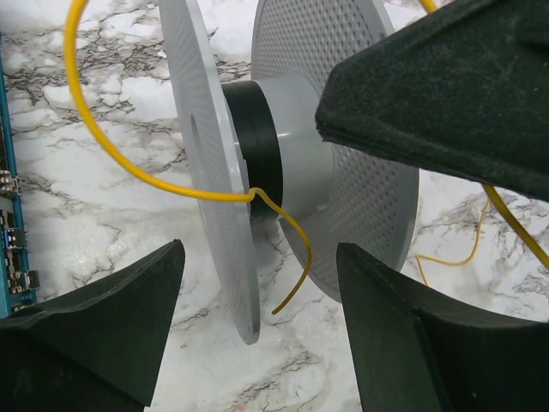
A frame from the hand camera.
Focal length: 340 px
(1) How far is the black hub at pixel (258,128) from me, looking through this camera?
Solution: ~159 mm.
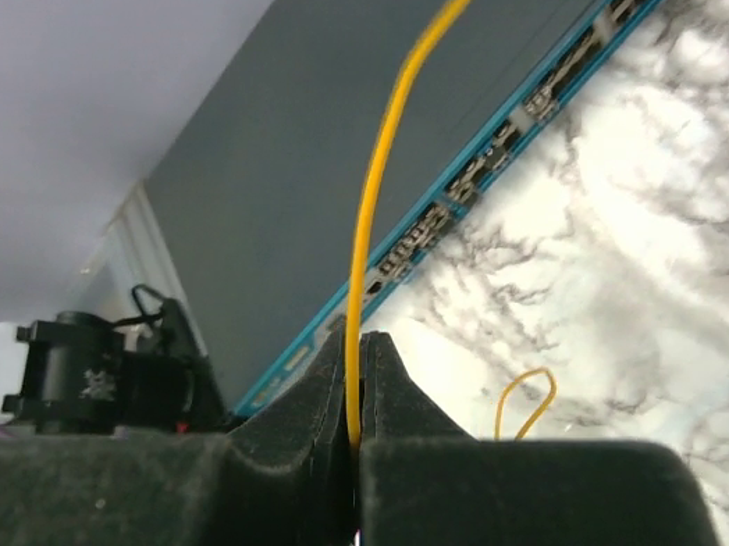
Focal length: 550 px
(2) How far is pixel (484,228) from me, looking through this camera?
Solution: ~349 mm.
